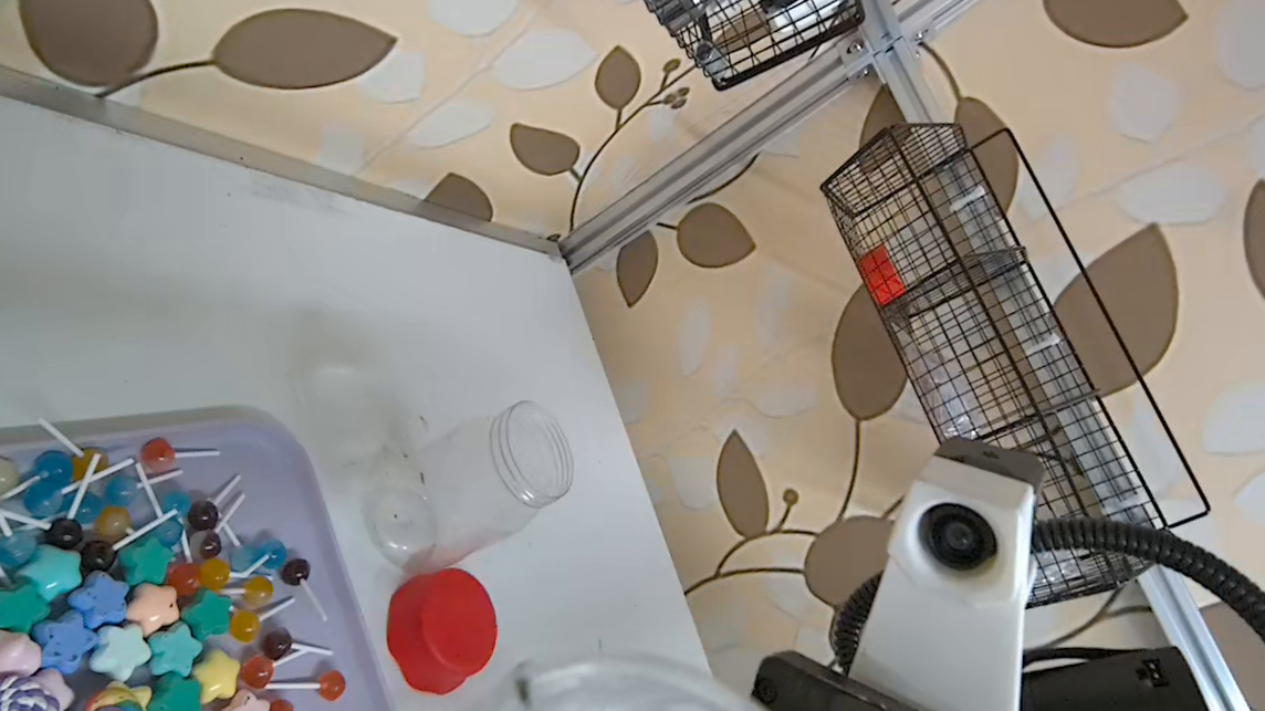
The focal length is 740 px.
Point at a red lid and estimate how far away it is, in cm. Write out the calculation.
Pixel: (445, 627)
Edges: (413, 578), (469, 677)
Apparent span = sqrt((469 - 413)^2 + (677 - 578)^2) = 114 px
Physical span: about 6.9 cm
Depth = focal length * physical span / apparent span = 740 * 6.9 / 114 = 44.8 cm
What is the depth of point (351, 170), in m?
0.643
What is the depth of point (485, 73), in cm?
60.5
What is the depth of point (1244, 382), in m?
0.592
